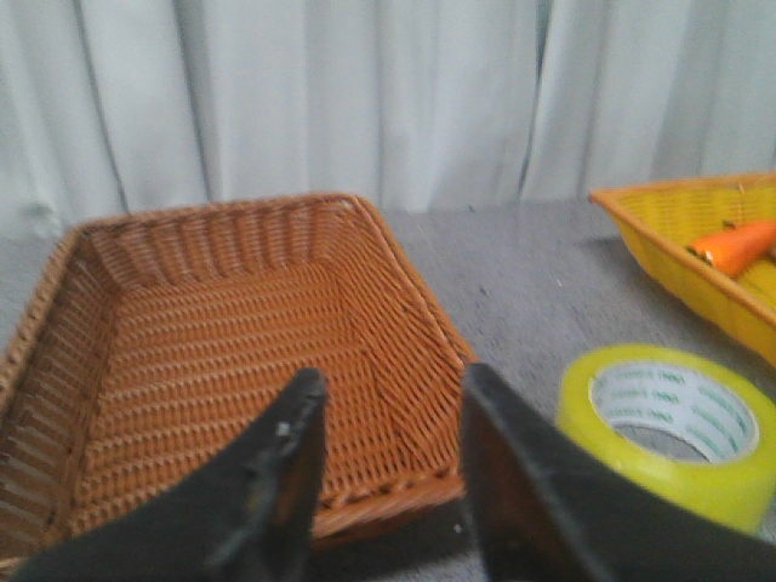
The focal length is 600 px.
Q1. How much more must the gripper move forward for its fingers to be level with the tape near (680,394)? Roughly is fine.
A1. Around 20 centimeters

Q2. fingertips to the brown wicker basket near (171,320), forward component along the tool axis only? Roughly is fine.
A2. Around 31 centimeters

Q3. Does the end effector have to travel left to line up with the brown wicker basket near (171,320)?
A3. Yes

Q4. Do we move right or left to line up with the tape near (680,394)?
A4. Right

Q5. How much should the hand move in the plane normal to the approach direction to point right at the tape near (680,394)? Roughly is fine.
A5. Right: 17 centimeters, down: 12 centimeters

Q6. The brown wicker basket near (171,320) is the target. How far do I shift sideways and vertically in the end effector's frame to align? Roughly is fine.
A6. Left: 16 centimeters, down: 12 centimeters

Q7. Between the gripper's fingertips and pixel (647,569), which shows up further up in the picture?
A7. The gripper's fingertips

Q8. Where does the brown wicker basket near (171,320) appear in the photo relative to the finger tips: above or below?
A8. Above

